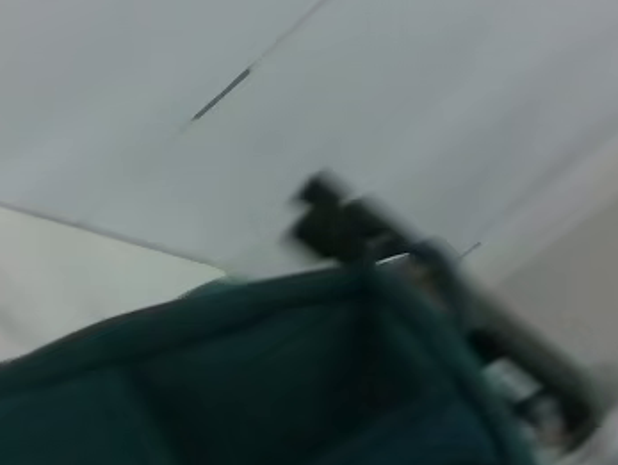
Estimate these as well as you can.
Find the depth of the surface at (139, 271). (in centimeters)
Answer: 71.2
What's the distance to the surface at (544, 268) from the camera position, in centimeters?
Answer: 155.1
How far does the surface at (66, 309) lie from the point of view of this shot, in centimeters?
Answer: 58.1
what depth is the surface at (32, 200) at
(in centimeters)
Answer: 60.5
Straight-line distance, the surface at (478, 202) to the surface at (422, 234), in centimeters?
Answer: 7.0
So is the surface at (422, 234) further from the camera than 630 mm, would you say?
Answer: Yes
